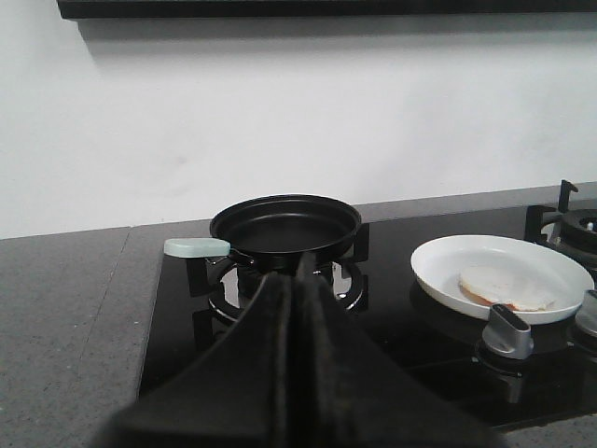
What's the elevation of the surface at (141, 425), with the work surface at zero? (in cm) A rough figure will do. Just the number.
23
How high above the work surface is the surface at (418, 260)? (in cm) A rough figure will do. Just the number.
2
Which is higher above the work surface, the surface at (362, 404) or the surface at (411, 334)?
surface at (362, 404)
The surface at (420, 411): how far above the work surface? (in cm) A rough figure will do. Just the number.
22
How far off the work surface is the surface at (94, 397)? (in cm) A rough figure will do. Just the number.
0
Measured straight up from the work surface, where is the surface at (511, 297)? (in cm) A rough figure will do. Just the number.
3
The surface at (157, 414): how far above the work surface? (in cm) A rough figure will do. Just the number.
23
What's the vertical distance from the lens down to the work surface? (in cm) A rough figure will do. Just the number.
27
